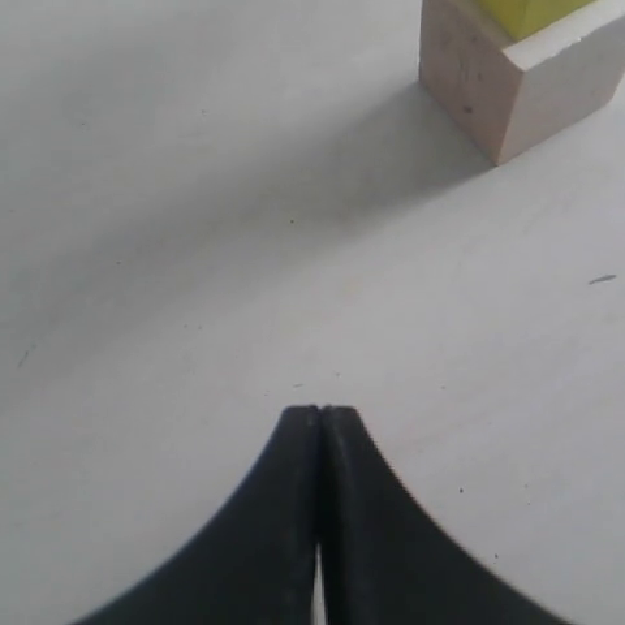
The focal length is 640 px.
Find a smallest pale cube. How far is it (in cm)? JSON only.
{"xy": [511, 91], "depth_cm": 30.7}
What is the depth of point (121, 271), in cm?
36.0
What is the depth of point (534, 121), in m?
0.338
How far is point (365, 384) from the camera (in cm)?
31.9
